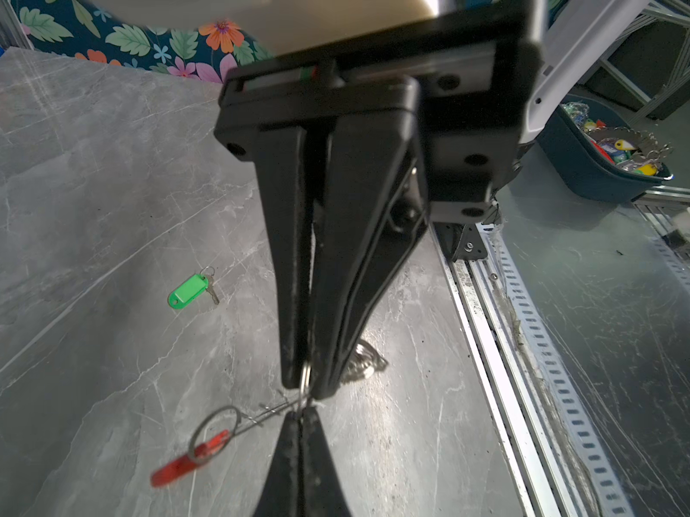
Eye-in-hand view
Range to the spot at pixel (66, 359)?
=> 24cm
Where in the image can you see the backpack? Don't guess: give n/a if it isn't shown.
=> n/a
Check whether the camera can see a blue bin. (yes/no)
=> Yes
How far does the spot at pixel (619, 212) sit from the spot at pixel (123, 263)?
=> 91cm
